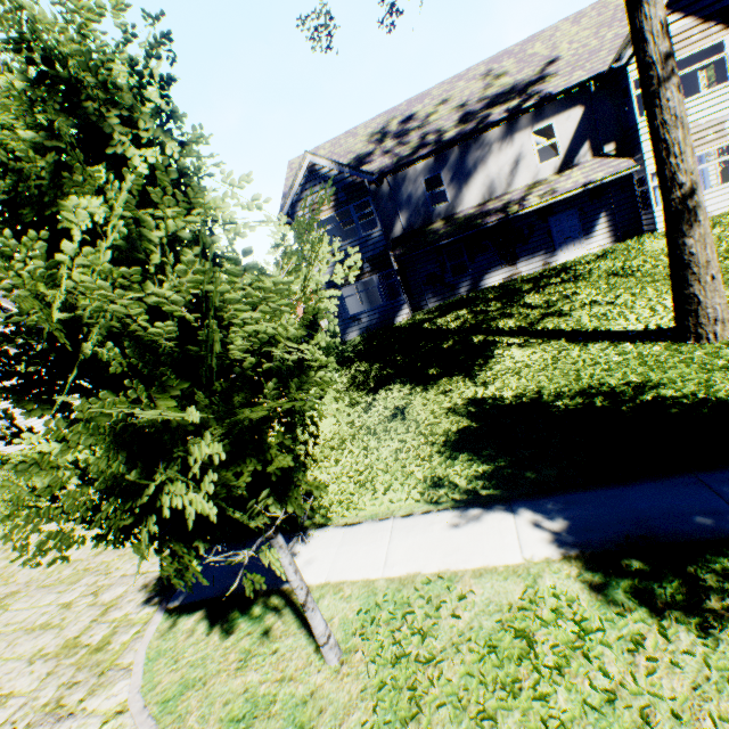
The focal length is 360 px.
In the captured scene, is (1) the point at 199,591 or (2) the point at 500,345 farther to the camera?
(2) the point at 500,345

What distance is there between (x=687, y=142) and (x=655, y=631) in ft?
25.5

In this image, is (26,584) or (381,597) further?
(26,584)

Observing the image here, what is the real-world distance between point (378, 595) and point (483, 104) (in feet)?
67.9

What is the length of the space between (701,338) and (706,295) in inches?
33.0

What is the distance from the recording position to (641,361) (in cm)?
725

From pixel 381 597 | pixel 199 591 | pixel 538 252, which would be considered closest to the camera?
pixel 381 597

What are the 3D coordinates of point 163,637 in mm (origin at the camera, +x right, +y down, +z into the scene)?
(-2797, 3795, 5070)

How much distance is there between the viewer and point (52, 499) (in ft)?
7.97

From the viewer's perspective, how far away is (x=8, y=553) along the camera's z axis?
34.0ft

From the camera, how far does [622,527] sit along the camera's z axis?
4.17 m

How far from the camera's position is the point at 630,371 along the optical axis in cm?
711

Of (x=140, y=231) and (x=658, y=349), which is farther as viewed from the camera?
(x=658, y=349)

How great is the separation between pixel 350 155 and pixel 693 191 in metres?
17.6

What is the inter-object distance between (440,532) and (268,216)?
4.76 m

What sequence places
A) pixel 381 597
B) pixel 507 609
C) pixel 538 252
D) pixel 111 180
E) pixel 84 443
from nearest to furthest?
pixel 84 443, pixel 111 180, pixel 507 609, pixel 381 597, pixel 538 252

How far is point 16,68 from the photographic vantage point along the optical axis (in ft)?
8.19

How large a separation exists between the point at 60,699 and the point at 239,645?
2.57 m

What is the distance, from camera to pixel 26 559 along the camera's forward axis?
244 cm

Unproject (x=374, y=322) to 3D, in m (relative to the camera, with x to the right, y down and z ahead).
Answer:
(0.50, -2.17, 19.00)

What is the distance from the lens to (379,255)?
18.0 metres

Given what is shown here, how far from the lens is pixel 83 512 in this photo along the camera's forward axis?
2178 mm

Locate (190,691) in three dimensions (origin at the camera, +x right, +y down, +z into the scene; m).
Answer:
(-1.95, 3.68, 4.10)
